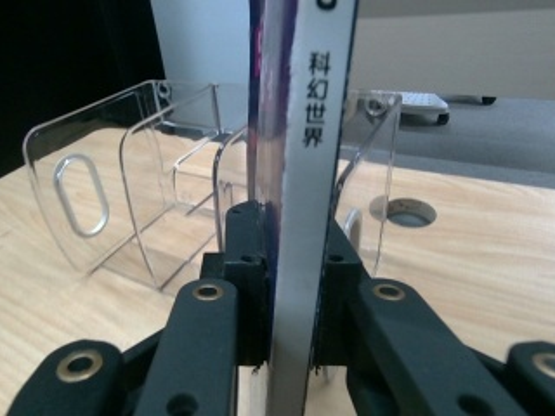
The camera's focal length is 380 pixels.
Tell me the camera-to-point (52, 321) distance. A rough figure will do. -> 30 centimeters
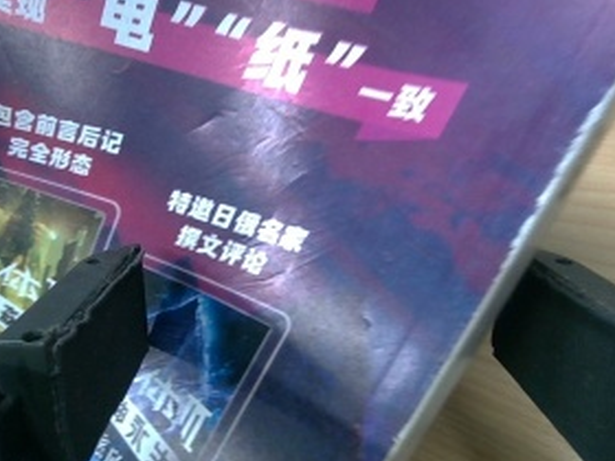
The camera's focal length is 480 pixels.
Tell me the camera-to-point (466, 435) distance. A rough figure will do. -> 13 centimeters
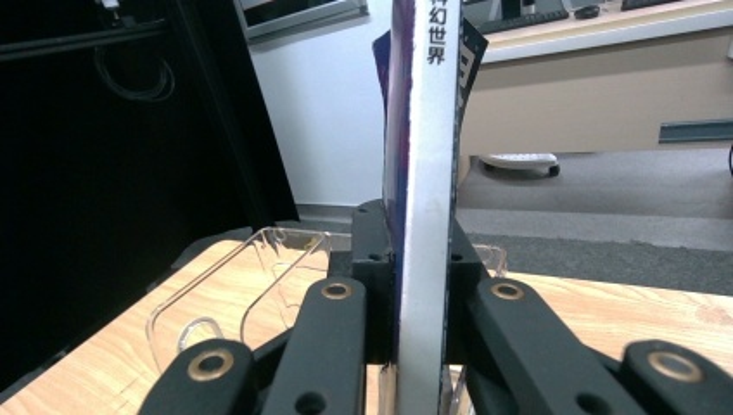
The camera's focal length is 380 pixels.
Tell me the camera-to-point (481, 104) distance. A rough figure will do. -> 137 centimeters
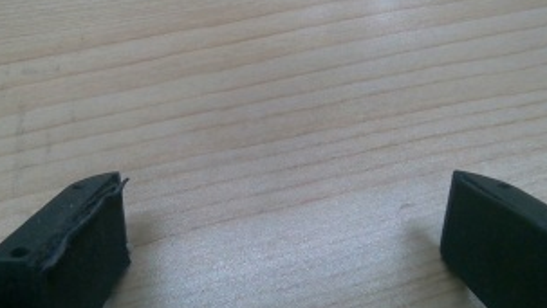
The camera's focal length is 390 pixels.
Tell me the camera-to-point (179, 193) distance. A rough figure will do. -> 11 centimeters
